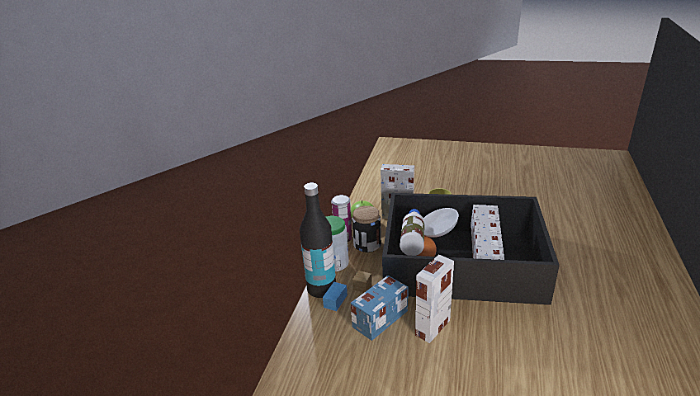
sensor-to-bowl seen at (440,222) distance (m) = 1.38
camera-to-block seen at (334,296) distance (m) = 1.20
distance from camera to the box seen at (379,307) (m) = 1.10
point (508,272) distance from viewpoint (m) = 1.15
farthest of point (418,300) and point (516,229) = point (516,229)
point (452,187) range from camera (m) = 1.68
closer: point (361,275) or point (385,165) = point (361,275)
